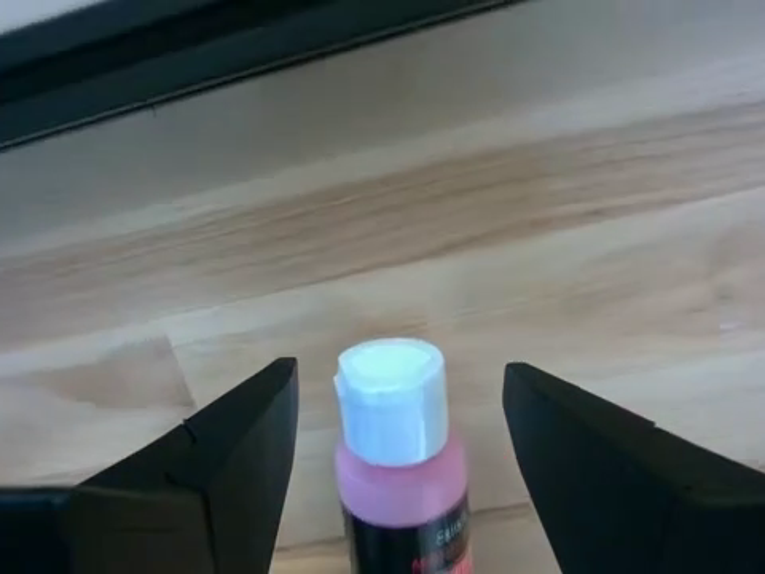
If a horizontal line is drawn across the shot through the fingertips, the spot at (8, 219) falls above it.
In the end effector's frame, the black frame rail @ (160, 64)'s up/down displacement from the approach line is 0.06 m up.
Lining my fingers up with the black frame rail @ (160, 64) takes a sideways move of 0.05 m to the left.
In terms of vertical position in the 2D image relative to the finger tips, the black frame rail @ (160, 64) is further up.
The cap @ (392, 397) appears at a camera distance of 0.12 m.
